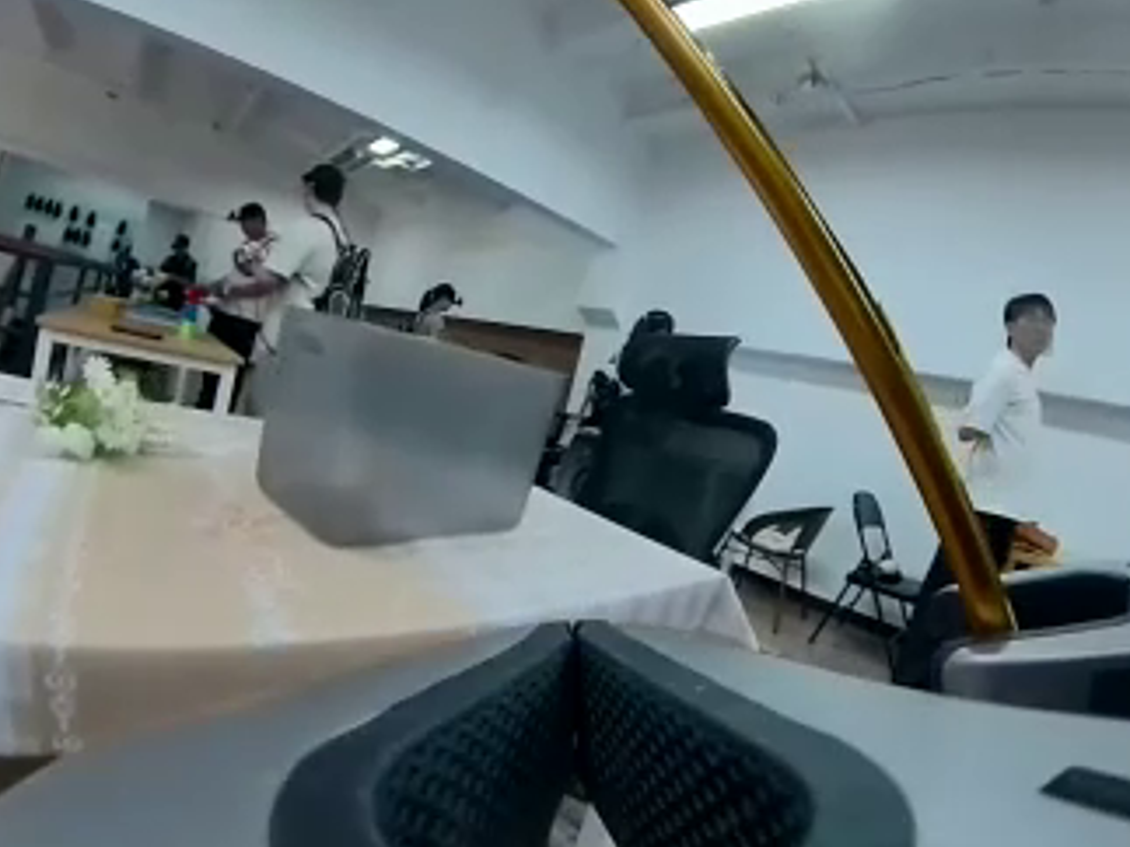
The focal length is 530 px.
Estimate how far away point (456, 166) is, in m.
3.604
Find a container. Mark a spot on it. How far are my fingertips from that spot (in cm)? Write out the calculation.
Where the fingertips would meet: pixel (605, 611), depth ≈ 11.0 cm
Container: pixel (400, 435), depth ≈ 61.4 cm
Ahead = object depth - fingertip depth = 61.4 - 11.0 = 50.4 cm
Right of the fingertips ≈ -21.0 cm
Down from the fingertips ≈ 2.7 cm
Total distance = √(ahead² + right² + down²) = √(50.4² + (-21.0)² + 2.7²) = 54.7 cm
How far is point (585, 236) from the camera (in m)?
4.550
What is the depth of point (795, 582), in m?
3.185
